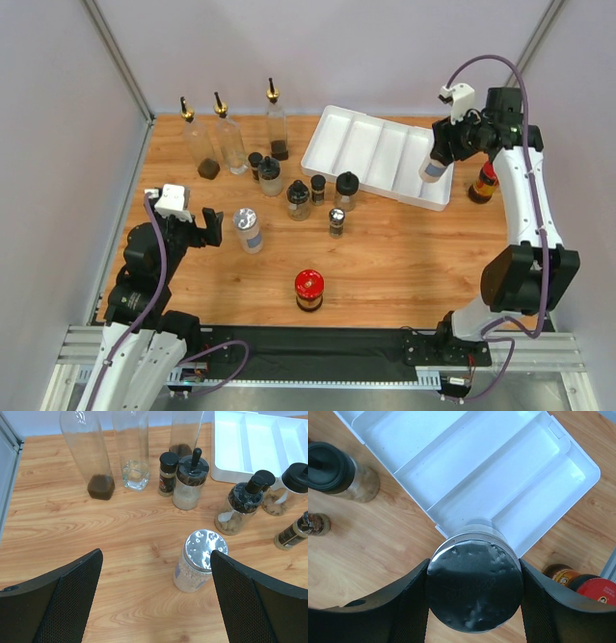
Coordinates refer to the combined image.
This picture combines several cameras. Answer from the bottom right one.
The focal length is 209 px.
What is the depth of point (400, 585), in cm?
9.4
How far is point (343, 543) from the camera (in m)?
0.37
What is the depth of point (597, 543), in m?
0.40
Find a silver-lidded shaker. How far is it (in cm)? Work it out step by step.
Location: (473, 587)
Opposite edges: (446, 541), (501, 624)
Size in the image = √((501 − 446)² + (624 − 541)²) = 100 px
Real size ≈ 5.5 cm
Depth = focal length × real size ÷ size in the image = 209 × 5.5 ÷ 100 = 11.5 cm
